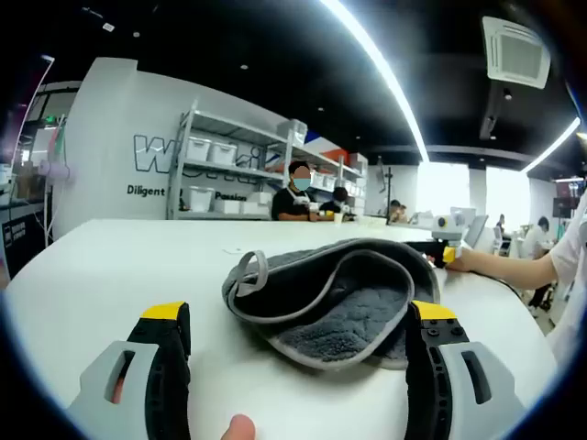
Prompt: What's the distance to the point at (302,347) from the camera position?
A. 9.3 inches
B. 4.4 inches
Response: B

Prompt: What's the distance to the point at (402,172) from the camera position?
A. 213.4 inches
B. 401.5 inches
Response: A

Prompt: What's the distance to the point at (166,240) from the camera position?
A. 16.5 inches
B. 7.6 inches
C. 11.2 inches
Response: A

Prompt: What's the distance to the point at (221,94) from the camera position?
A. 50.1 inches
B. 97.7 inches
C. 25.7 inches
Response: B

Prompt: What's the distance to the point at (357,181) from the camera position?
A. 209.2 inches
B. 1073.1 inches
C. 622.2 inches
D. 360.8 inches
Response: A

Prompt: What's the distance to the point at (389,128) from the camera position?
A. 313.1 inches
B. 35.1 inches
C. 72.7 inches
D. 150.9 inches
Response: D

